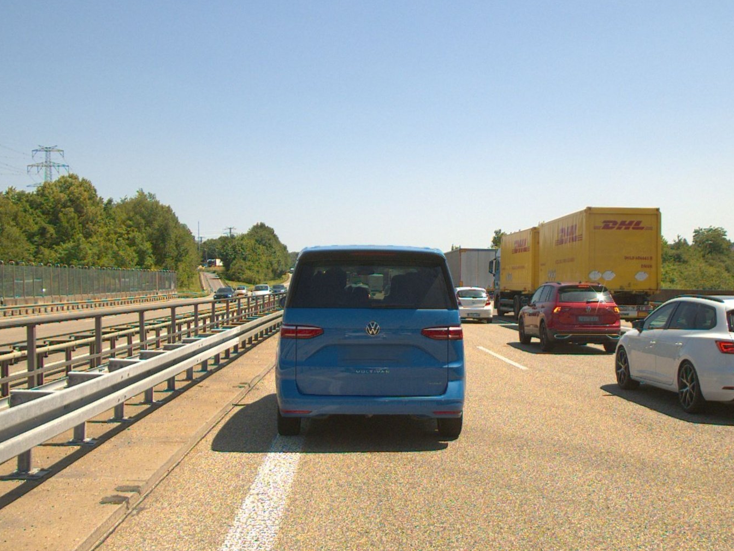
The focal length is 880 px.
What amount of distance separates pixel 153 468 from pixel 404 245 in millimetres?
3296

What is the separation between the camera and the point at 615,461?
773 centimetres

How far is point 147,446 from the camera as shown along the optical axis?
25.8 ft

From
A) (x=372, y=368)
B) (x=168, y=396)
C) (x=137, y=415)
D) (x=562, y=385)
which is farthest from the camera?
(x=562, y=385)

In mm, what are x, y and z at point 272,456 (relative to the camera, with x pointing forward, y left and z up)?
(7910, 847, -1545)

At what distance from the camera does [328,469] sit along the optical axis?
810cm

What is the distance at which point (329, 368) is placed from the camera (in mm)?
8360

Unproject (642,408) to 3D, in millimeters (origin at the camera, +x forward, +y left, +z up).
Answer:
(11161, -3512, -1614)

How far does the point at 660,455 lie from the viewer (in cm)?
794

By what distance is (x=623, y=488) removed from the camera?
6706mm

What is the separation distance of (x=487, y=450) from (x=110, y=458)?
3.37 metres

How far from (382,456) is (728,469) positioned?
2.97m

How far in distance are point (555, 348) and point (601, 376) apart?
675cm

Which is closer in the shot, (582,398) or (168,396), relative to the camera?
(168,396)

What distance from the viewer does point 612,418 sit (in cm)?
1013

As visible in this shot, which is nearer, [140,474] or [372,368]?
[140,474]

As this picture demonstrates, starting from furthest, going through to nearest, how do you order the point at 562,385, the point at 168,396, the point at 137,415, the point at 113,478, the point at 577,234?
the point at 577,234, the point at 562,385, the point at 168,396, the point at 137,415, the point at 113,478

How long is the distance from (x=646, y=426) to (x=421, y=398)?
2.94 metres

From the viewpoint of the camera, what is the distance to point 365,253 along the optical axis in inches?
332

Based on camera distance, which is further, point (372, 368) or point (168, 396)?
point (168, 396)

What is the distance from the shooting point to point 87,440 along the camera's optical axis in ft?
26.1

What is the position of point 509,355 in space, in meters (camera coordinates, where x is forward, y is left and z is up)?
(19.62, -3.19, -1.71)

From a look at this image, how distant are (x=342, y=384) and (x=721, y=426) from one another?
4.55m
